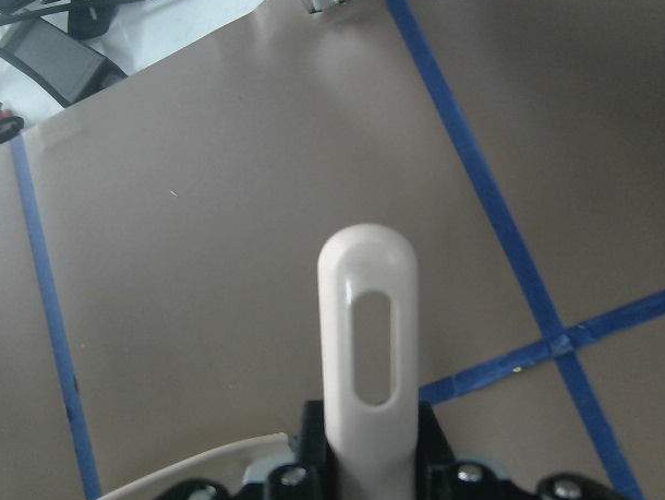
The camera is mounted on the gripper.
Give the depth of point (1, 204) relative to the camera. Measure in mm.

317 mm, roughly.

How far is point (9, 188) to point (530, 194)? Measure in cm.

My estimate is 30.9 cm.

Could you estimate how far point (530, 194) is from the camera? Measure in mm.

Estimated at 245 mm.

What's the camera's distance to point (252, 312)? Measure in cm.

Looks like 26.6 cm.

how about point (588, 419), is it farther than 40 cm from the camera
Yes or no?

No.

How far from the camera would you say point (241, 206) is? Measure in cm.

I'd say 27.9 cm.

